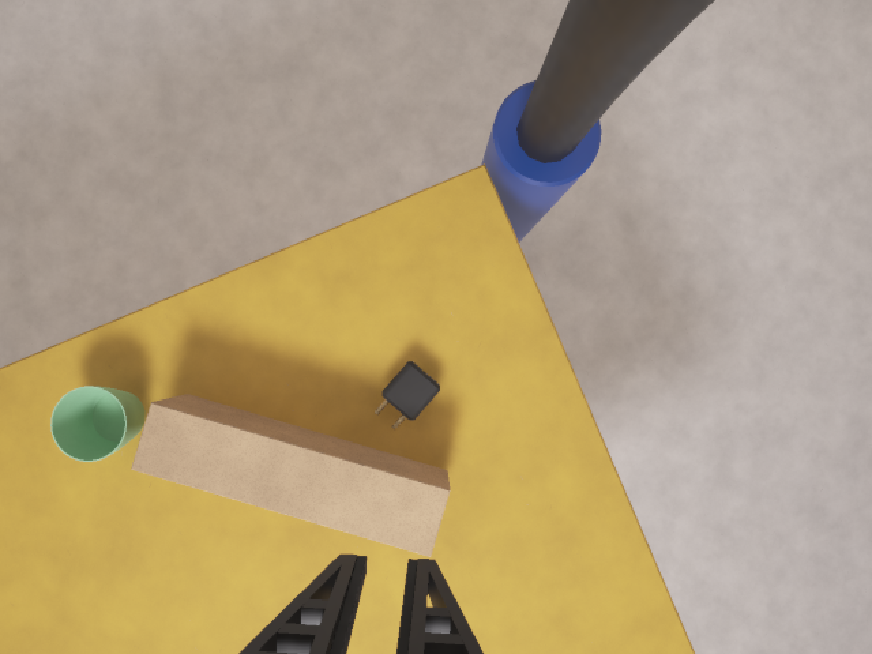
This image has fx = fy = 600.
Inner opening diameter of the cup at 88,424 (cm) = 6
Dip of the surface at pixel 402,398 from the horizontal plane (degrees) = 1
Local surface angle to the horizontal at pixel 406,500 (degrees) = 0
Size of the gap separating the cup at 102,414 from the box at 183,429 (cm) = 2
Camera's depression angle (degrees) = 89
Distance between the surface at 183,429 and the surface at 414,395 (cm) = 18
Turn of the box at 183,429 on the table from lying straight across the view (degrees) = 16
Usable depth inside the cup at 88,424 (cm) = 4
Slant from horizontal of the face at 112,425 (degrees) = 0
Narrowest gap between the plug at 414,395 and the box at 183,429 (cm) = 2
